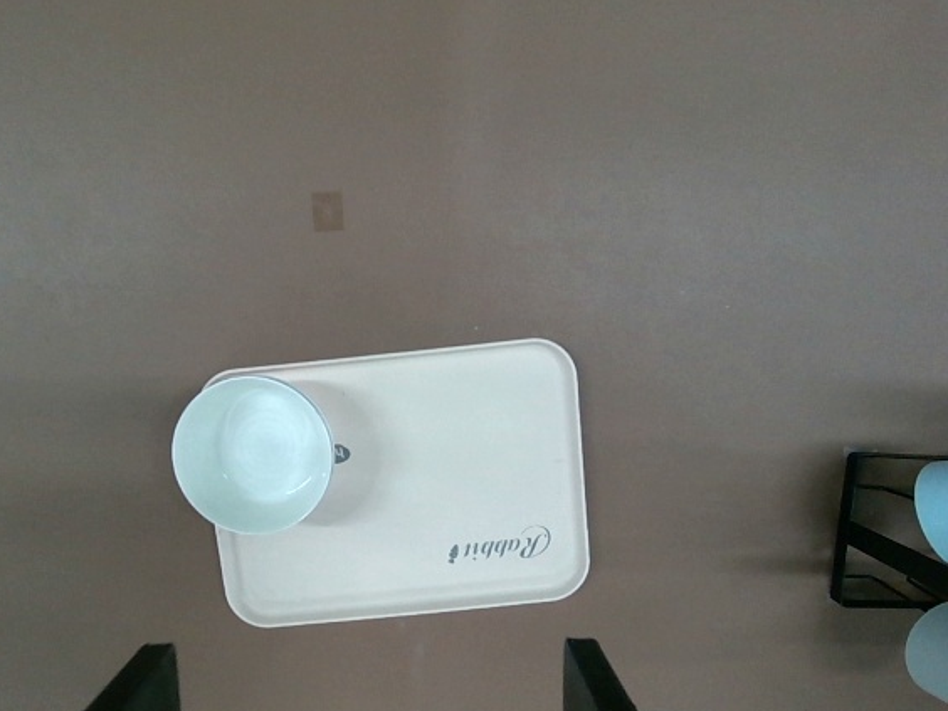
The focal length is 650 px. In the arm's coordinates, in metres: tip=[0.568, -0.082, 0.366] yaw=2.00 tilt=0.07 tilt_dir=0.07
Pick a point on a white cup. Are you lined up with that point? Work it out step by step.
White cup: at (254, 452)
Going straight down, the gripper lands at: (414, 412)
Error right in the image ~ -0.128 m
Error up in the image ~ -0.028 m
Image right, in the arm's axes = (cos(yaw), sin(yaw)) = (cos(2.00), sin(2.00)) = (-0.416, 0.909)
Image up, in the arm's axes = (-sin(yaw), cos(yaw)) = (-0.909, -0.416)
Move = error right * image right + error up * image up = -0.128 * (-0.416, 0.909) + (-0.028) * (-0.909, -0.416) = (0.079, -0.105) m
Goal = tip + move = (0.568, -0.082) + (0.079, -0.105) = (0.647, -0.187) m
Distance to move = sqrt(0.079**2 + (-0.105)**2) = 0.131 m
Lined up (within 0.02 m)? 0.131 >= 0.02, so no
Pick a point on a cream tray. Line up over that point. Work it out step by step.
Cream tray: at (444, 451)
Going straight down, the gripper lands at: (414, 412)
Error right in the image ~ 0.024 m
Error up in the image ~ -0.033 m
Image right, in the arm's axes = (cos(yaw), sin(yaw)) = (cos(2.00), sin(2.00)) = (-0.416, 0.909)
Image up, in the arm's axes = (-sin(yaw), cos(yaw)) = (-0.909, -0.416)
Move = error right * image right + error up * image up = 0.024 * (-0.416, 0.909) + (-0.033) * (-0.909, -0.416) = (0.020, 0.036) m
Goal = tip + move = (0.568, -0.082) + (0.020, 0.036) = (0.588, -0.046) m
Distance to move = sqrt(0.020**2 + 0.036**2) = 0.041 m
Lined up before the move (within 0.02 m)? 0.041 >= 0.02, so no
